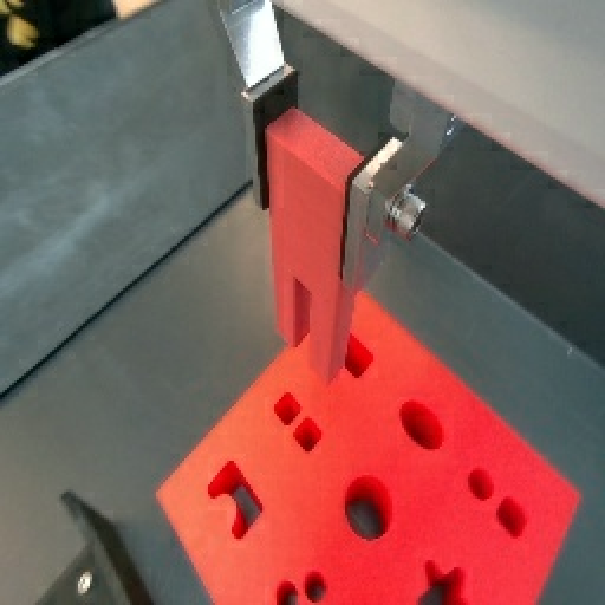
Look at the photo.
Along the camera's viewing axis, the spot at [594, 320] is 0.358 metres out.
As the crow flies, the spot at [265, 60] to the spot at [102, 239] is 0.379 metres.
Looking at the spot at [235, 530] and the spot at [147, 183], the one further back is the spot at [147, 183].
